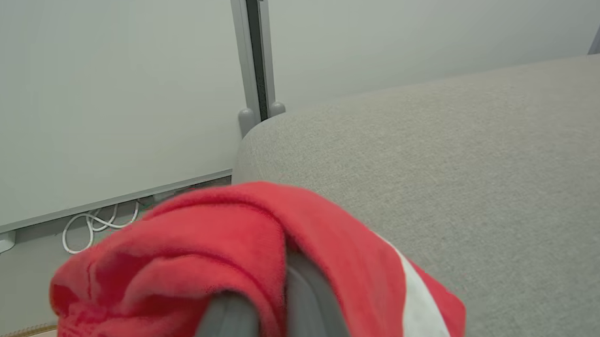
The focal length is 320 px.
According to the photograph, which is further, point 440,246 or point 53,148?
point 53,148

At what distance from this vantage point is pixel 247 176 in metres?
0.42

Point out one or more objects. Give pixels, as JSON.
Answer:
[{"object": "fabric", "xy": [167, 266]}]

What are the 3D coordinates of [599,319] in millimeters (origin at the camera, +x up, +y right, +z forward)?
(-97, 194, 204)

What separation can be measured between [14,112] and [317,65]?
669mm

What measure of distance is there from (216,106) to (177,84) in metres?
0.10

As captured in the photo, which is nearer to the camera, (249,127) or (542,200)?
(542,200)

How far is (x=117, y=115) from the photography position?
69.2 cm

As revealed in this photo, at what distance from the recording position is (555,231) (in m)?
0.26

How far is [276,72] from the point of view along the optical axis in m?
0.78

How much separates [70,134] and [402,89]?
27.22 inches

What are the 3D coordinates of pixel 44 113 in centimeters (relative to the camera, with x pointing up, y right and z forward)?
(11.7, -53.7, 63.6)

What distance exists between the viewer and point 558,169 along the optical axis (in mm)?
322

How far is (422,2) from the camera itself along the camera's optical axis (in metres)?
0.80

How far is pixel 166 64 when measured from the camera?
0.68m

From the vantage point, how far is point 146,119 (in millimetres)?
720

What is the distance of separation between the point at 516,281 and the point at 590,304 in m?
0.05

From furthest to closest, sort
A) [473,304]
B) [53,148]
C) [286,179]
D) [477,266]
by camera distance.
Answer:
[53,148], [286,179], [477,266], [473,304]
